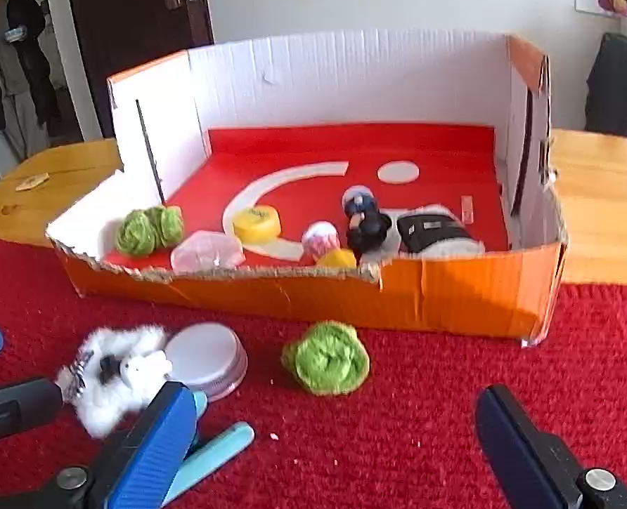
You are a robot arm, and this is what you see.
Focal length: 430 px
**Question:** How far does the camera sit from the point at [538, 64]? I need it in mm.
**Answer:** about 180 mm

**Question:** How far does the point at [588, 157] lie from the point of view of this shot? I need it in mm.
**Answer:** about 347 mm

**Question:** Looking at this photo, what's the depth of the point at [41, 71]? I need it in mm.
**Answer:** about 1970 mm

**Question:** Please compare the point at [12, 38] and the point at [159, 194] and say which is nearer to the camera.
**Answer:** the point at [159, 194]

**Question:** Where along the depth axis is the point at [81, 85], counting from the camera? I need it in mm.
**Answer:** about 1628 mm

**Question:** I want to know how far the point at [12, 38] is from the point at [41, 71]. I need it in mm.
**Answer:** about 296 mm

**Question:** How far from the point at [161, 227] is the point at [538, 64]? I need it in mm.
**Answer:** about 234 mm

